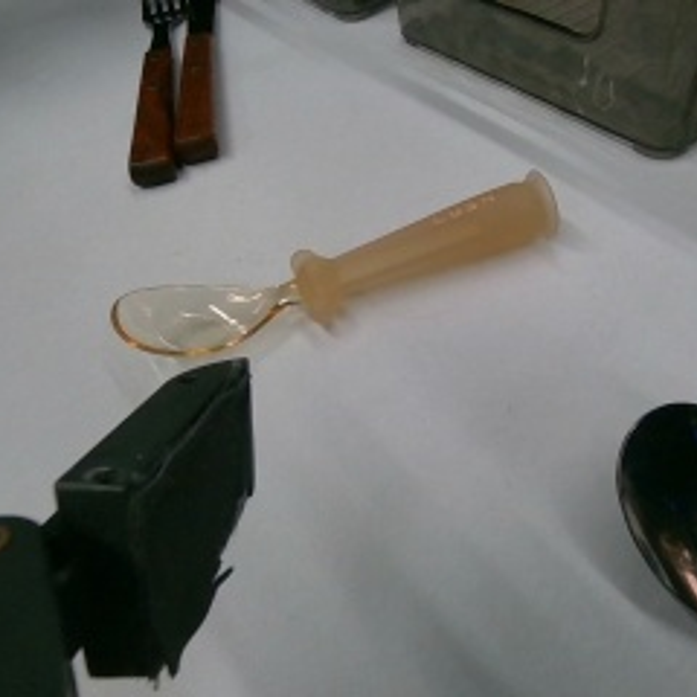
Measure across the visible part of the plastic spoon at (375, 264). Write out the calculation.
Actual size ≈ 13.3 cm
Edge pixels: (123, 339), (554, 211)
Apparent size = √((554 - 123)² + (339 - 211)²) = 450 px
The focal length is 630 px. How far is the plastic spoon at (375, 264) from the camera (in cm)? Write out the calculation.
Distance = focal length · actual size / apparent size = 630 · 13.3 / 450 = 18.6 cm
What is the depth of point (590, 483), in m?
0.14
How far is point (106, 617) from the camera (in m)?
0.06
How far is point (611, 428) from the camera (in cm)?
15.2
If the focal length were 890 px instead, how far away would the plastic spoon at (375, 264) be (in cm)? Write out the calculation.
Distance = focal length · actual size / apparent size = 890 · 13.3 / 450 = 26.3 cm
